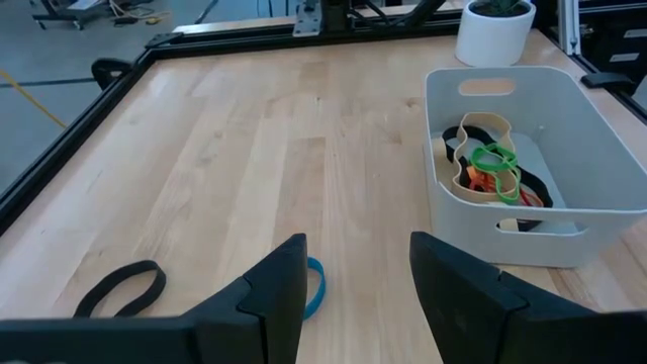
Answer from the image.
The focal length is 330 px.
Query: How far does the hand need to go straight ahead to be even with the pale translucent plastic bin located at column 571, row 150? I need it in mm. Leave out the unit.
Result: 197
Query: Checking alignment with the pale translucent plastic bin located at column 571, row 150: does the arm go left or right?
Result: right
